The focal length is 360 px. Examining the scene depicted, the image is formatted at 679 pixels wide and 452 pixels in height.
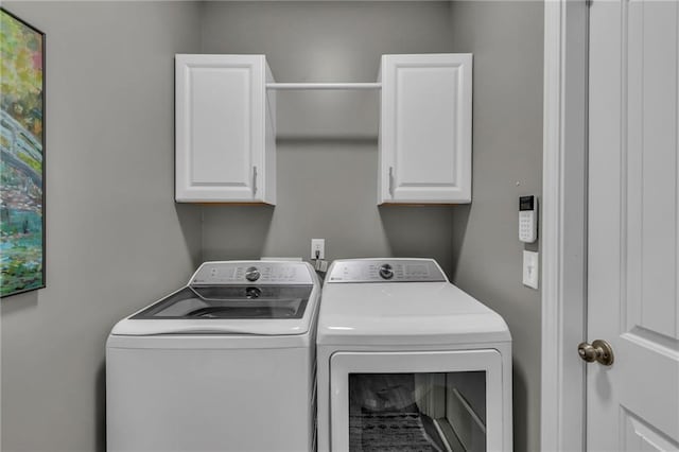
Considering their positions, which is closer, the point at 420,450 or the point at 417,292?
the point at 420,450

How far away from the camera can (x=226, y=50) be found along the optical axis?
218 centimetres

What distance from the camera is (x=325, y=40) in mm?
2166

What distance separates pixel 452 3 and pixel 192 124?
5.52 feet

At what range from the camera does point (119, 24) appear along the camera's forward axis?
1.37 meters

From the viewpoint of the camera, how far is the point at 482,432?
120 centimetres

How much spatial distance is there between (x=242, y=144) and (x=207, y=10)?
1034mm

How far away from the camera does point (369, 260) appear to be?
1.96m

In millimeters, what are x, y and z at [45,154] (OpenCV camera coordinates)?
(-854, -208, 1030)

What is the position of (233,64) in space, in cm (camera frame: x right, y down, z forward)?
(-53, -81, 179)

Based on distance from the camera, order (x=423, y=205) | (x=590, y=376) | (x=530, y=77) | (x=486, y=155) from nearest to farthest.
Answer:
(x=590, y=376) < (x=530, y=77) < (x=486, y=155) < (x=423, y=205)

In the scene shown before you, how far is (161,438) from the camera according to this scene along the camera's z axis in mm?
1143

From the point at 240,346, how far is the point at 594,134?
1.24m

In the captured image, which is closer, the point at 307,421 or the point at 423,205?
the point at 307,421

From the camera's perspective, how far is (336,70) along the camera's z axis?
2.17 metres

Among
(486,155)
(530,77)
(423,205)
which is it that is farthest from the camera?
(423,205)

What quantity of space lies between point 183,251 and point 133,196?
1.75 ft

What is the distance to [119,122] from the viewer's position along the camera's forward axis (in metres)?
1.38

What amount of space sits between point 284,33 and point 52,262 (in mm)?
1777

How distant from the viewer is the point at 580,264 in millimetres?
1035

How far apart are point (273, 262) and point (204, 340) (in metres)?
0.79

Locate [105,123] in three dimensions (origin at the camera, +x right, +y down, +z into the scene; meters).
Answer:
(-0.85, -0.37, 1.30)
